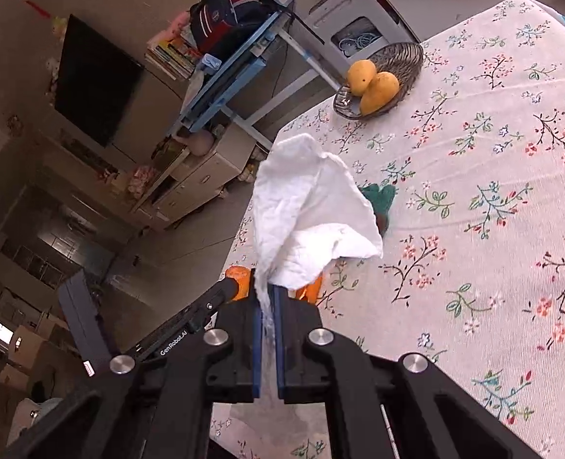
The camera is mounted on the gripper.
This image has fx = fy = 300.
Give the pixel coordinates of a crumpled white tissue.
Answer:
(311, 215)
